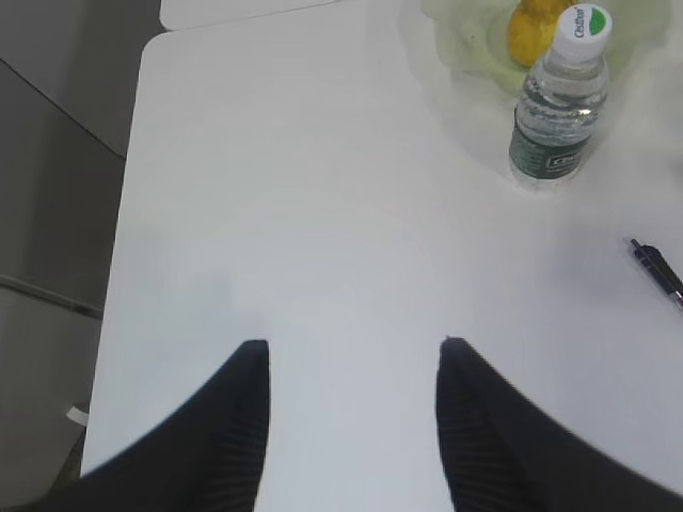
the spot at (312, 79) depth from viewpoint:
57.2 cm
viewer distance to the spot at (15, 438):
87.9 cm
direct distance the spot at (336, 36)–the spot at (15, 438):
82.7 cm
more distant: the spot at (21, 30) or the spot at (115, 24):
The spot at (115, 24)
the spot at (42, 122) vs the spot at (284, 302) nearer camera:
The spot at (284, 302)
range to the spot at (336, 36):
58.7 cm
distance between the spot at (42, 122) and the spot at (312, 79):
72.0 cm
